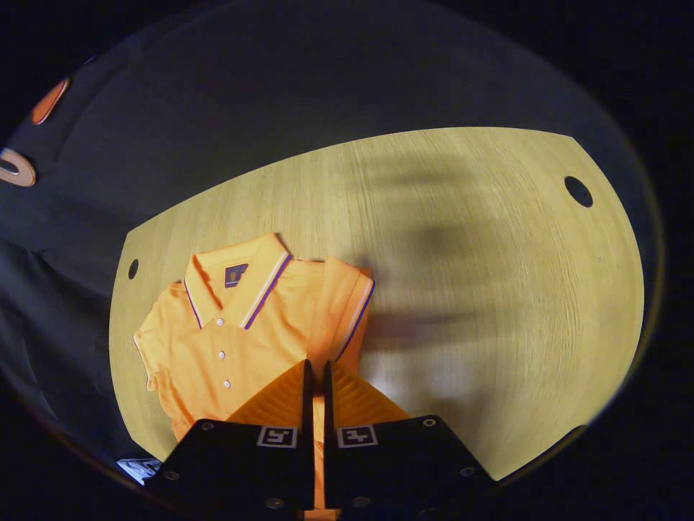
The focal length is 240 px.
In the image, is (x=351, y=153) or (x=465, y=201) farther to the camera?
(x=351, y=153)

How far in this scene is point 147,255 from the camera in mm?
343

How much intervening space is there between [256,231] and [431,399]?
0.283 metres

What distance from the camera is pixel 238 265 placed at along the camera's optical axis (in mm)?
254

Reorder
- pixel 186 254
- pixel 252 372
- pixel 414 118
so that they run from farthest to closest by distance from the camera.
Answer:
pixel 186 254
pixel 414 118
pixel 252 372

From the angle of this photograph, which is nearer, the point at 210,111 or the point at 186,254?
the point at 210,111

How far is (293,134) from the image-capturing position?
249 mm

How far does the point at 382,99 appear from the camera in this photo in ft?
0.651

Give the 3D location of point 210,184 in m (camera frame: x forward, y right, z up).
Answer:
(0.326, -0.227, 0.152)

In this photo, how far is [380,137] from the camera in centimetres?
26.8

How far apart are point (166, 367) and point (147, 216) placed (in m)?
0.387

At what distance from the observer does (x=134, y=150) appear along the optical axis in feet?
0.591

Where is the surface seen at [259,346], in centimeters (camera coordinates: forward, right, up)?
(21.0, -8.7, -10.0)

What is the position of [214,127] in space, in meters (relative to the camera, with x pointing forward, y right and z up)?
(0.202, -0.150, 0.185)

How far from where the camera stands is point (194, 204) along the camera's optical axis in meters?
0.340

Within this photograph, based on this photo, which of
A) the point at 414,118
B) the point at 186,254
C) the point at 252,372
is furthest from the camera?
the point at 186,254

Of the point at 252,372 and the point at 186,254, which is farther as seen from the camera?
the point at 186,254

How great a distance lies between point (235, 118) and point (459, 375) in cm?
37.1

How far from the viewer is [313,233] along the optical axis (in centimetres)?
24.7

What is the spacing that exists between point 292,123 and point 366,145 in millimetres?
99

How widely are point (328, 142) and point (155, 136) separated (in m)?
0.235

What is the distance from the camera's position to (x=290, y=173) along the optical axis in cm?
28.9

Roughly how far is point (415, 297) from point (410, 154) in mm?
188
